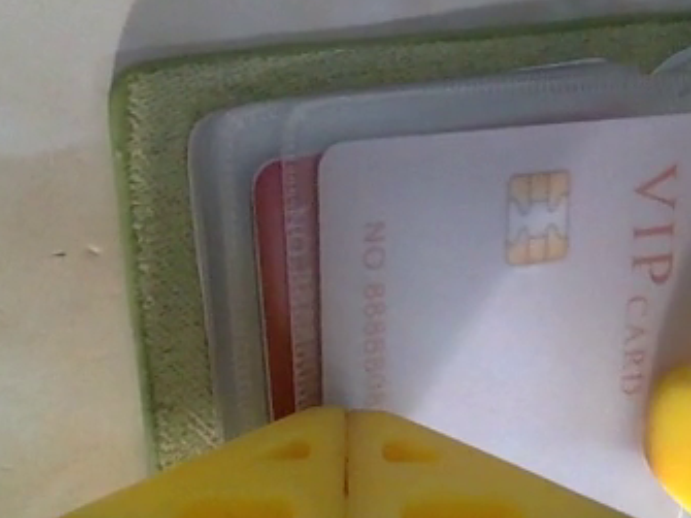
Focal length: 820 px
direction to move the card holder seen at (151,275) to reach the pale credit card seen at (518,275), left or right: right
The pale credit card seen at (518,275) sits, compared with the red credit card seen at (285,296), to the right in the photo.
